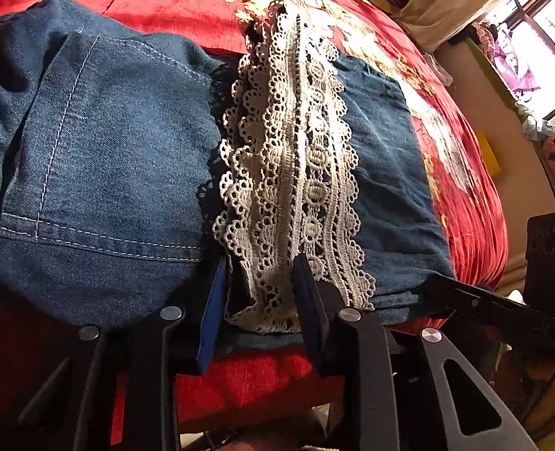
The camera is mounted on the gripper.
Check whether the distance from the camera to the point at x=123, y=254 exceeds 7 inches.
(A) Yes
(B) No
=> B
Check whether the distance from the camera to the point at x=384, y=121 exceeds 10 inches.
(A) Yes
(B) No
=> B
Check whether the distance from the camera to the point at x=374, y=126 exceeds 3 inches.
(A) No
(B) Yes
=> B
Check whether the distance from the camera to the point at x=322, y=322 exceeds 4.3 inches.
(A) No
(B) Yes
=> A
